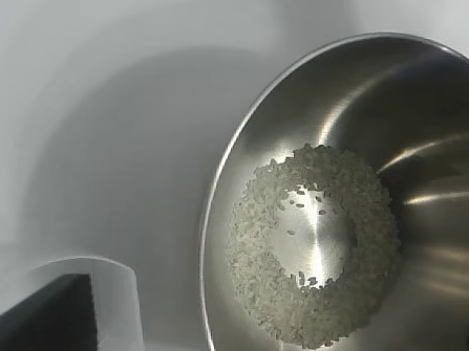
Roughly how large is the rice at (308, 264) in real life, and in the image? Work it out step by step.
True size: about 12.4 cm
Opposite edges: (290, 341), (335, 150)
Size in pixels = sqrt((335 - 290)^2 + (341 - 150)^2) = 196 px
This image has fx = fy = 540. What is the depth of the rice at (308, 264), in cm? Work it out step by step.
Depth = focal length * true size / size in pixels = 540 * 12.4 / 196 = 34.2 cm
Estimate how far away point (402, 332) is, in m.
0.340
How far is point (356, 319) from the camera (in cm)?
34.9
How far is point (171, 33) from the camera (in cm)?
31.0
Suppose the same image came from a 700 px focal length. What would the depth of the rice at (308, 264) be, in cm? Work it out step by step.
Depth = focal length * true size / size in pixels = 700 * 12.4 / 196 = 44.3 cm
